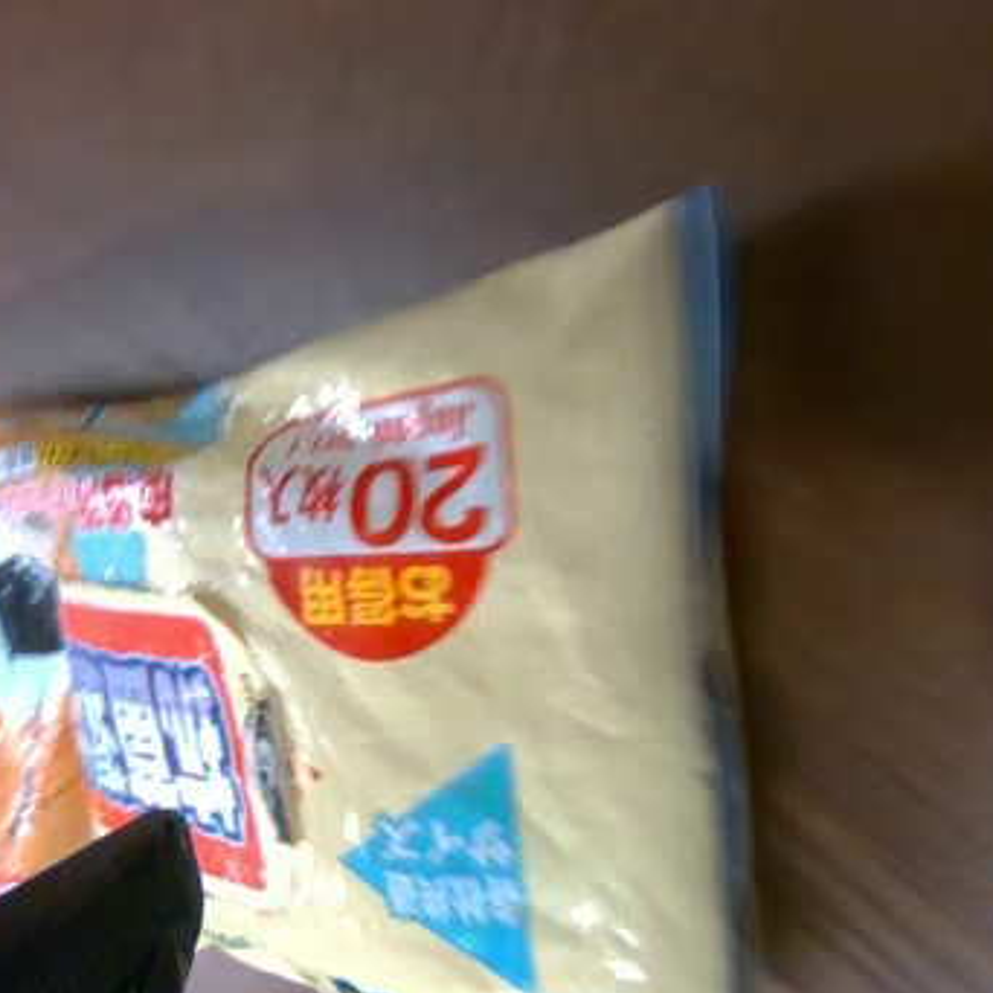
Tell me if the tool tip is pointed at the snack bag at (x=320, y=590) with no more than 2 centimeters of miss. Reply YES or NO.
NO.

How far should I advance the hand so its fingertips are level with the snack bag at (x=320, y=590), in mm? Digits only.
36

